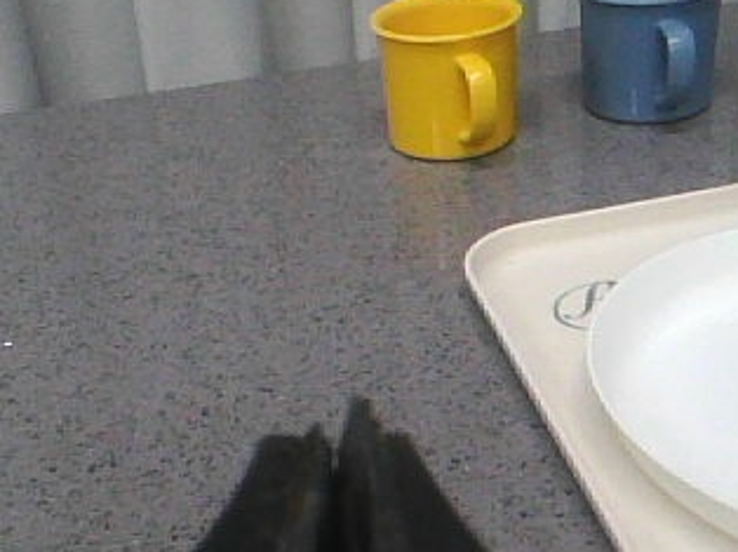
point (283, 73) camera range: 0.746 metres.
additional distance point (332, 280) beyond point (638, 522): 0.149 metres.
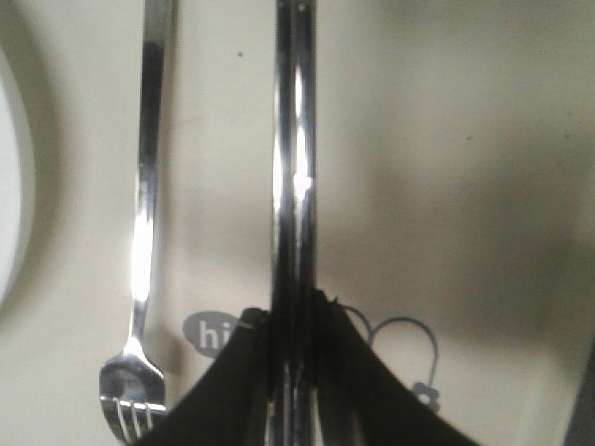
point (334, 118) camera range: 0.159 metres.
additional distance point (207, 104) beyond point (196, 400): 0.087 metres.
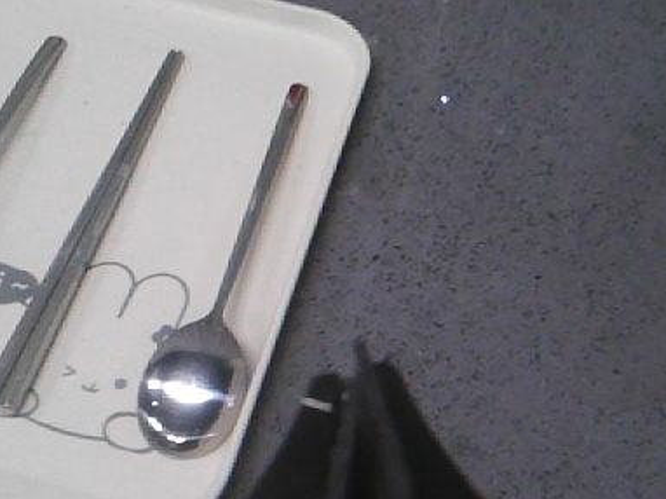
point (319, 161) camera range: 0.380 metres.
